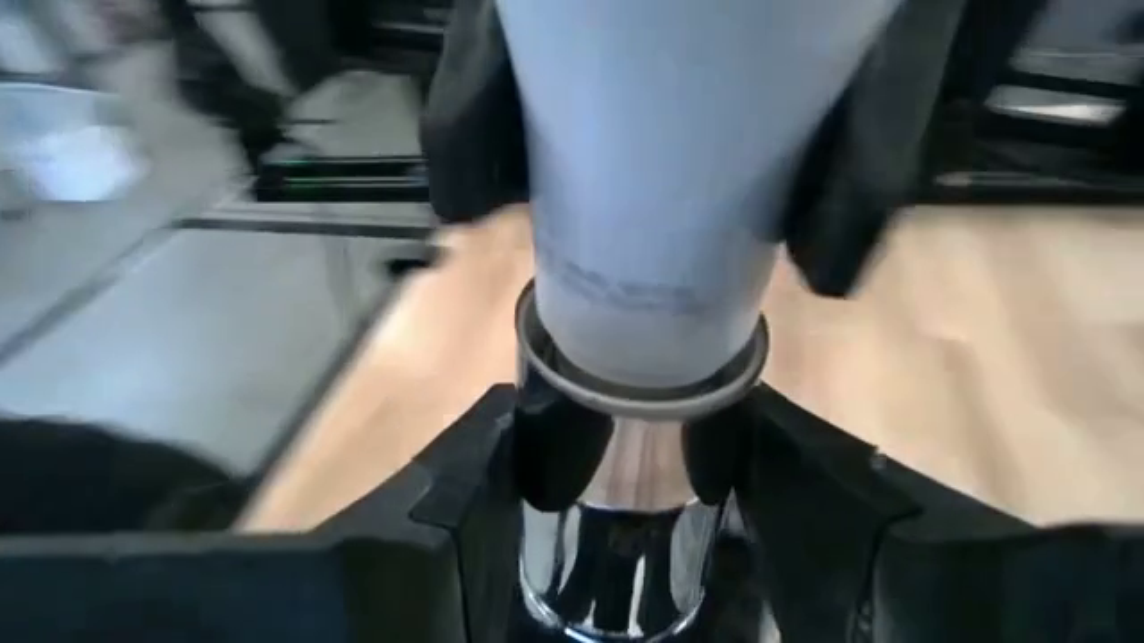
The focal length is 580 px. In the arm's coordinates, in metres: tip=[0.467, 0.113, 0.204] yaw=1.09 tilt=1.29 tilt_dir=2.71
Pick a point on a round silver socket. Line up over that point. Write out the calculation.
Round silver socket: at (615, 518)
Where the gripper would land: below the image
Gap right in the image ≈ -0.003 m
Gap up in the image ≈ -0.023 m (as if seen from straight overhead; perspective puts the point's pixel above the landing spot)
Image right, in the arm's axes = (cos(yaw), sin(yaw)) = (cos(1.09), sin(1.09)) = (0.462, 0.887)
Image up, in the arm's axes = (-sin(yaw), cos(yaw)) = (-0.887, 0.462)
Move = gap right × image right + gap up × image up = -0.003 × (0.462, 0.887) + (-0.023) × (-0.887, 0.462) = (0.019, -0.013) m
New position = tip + move = (0.467, 0.113) + (0.019, -0.013) = (0.486, 0.100) m
Length of the move = √(0.019² + (-0.013)²) = 0.023 m
Lined up already (within 0.02 m)? 0.023 ≥ 0.02, so no
